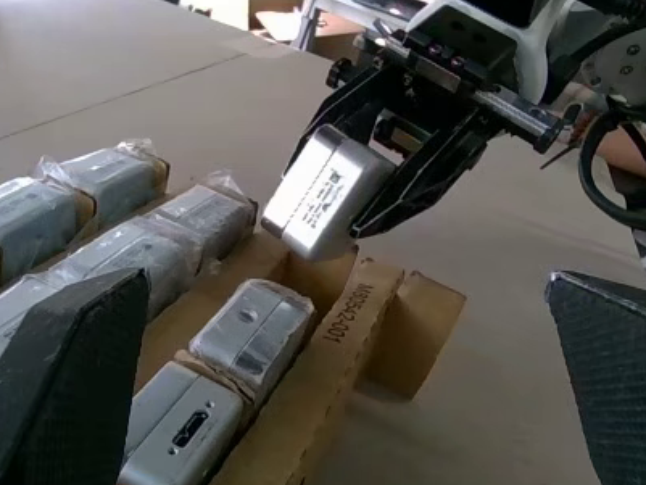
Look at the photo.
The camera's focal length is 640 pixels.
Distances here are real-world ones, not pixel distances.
<question>Tell me how far it is between the spot at (202, 414) and the spot at (55, 134).</question>
<answer>Around 264 mm.</answer>
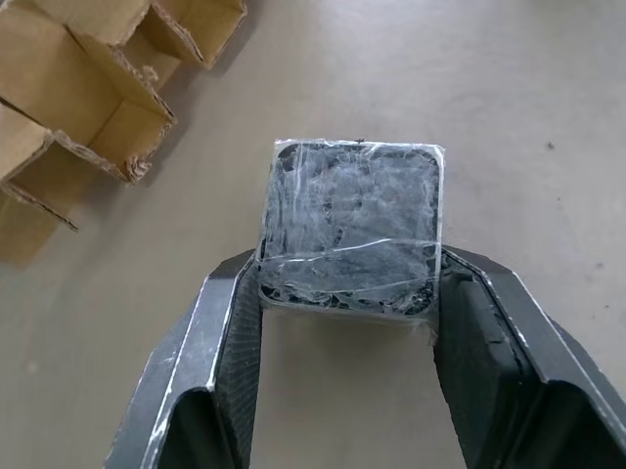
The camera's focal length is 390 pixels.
<question>Tell me how far it is between the spot at (311, 235) and the spot at (595, 159).</question>
<answer>Around 85 mm.</answer>
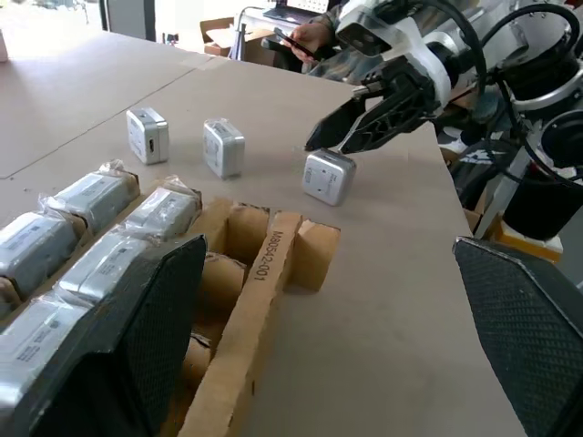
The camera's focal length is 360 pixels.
<question>Tell me how far it is between the spot at (38, 260) and the spot at (567, 102).</question>
<answer>Around 417 mm.</answer>
